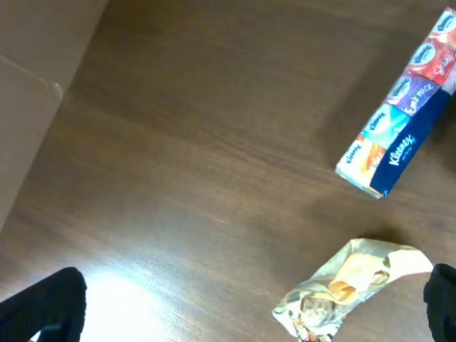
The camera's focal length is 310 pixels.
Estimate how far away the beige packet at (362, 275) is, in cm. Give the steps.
Real size ≈ 17.3 cm
Edge pixels: (288, 330), (404, 245)
Apparent size = √((404 - 288)² + (330 - 245)²) = 144 px
Distance = focal length × real size / apparent size = 310 × 17.3 / 144 = 37.2 cm
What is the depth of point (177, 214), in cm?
48.6
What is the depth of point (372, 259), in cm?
37.0
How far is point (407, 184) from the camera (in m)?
0.441
